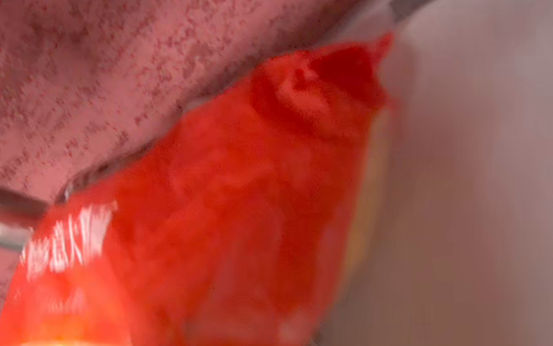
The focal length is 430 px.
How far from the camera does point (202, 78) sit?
27.7 centimetres

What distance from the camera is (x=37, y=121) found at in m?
0.26

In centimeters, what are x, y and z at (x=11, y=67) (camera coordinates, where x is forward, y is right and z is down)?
(22.8, -14.9, -5.7)

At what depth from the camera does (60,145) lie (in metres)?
0.28

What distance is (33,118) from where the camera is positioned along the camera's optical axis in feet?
0.85

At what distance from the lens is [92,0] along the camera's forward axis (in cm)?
21.8

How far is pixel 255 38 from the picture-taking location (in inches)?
10.52

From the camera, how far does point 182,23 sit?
24.5 centimetres

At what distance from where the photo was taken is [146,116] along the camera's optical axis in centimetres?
28.5

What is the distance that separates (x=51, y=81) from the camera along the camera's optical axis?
244 millimetres
